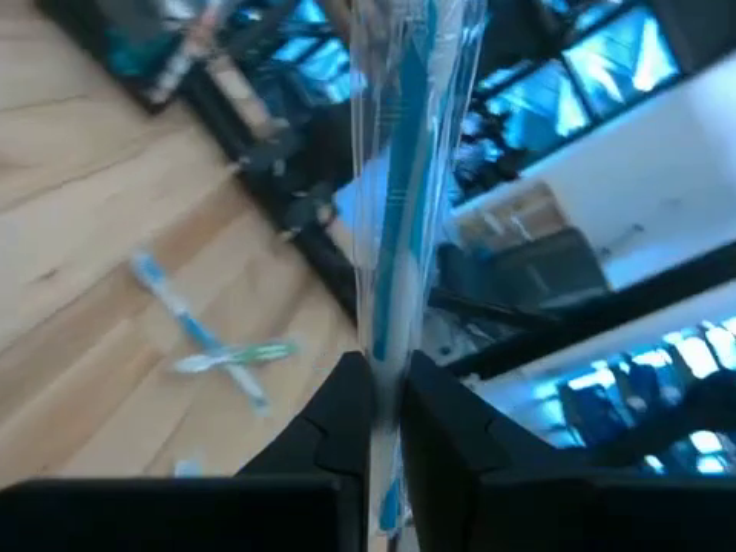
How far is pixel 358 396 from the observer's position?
0.268 ft

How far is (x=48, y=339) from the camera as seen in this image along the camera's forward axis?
0.322 m

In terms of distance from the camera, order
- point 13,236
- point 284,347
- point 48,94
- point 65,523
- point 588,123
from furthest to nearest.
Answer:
point 588,123 > point 284,347 > point 48,94 > point 13,236 > point 65,523

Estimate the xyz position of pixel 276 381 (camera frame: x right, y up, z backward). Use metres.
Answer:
(-0.094, -0.108, -0.505)

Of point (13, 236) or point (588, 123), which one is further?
point (588, 123)

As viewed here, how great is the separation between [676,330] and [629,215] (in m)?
1.177

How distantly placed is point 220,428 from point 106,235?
0.189 meters

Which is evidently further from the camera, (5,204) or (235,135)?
(235,135)

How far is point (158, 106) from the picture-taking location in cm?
52.2

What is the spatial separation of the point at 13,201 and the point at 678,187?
4730mm

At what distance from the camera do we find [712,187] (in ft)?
13.325

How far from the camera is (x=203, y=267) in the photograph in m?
0.491

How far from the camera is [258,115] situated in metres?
0.753

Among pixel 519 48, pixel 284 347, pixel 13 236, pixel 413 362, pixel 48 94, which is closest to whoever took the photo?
pixel 413 362

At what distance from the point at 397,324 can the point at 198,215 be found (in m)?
0.476

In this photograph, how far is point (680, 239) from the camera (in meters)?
4.202

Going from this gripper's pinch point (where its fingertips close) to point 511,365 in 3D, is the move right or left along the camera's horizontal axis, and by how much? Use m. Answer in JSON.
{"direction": "right", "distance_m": 0.190}

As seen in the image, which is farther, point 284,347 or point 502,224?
point 502,224

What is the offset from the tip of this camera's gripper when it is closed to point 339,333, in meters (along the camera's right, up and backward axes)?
(-0.043, -0.056, -0.550)

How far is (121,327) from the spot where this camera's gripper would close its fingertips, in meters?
0.333

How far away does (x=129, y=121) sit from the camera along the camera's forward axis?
49.6 cm

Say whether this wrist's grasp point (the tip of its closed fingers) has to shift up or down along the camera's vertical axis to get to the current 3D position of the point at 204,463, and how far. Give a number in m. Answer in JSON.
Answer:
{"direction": "down", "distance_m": 0.128}

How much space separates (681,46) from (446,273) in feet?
9.330

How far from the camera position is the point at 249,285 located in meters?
0.540

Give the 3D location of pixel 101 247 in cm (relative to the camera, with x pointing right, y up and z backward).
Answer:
(-21.9, 2.3, -39.5)

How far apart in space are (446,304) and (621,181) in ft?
13.705

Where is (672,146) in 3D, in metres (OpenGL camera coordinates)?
(2.415, 1.031, -4.071)
